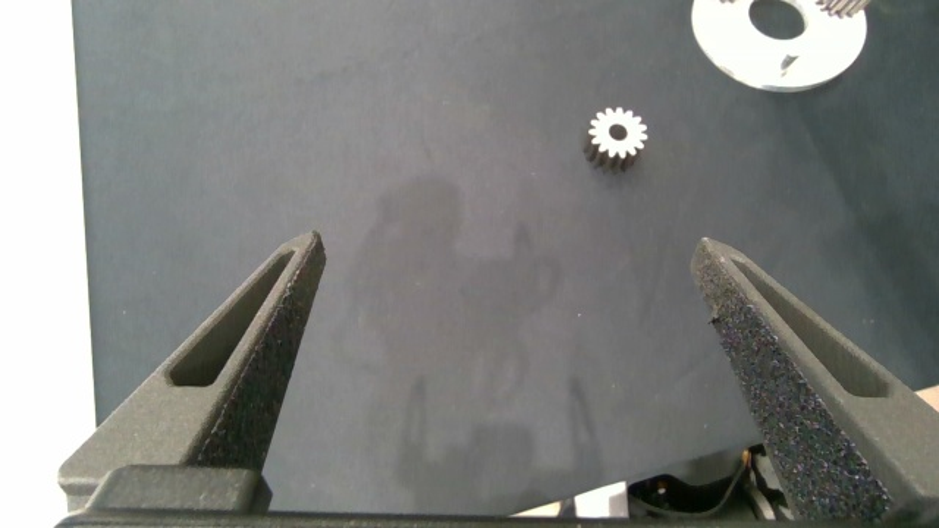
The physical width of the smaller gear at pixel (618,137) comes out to 42 mm.
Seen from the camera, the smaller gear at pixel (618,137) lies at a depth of 368 mm.
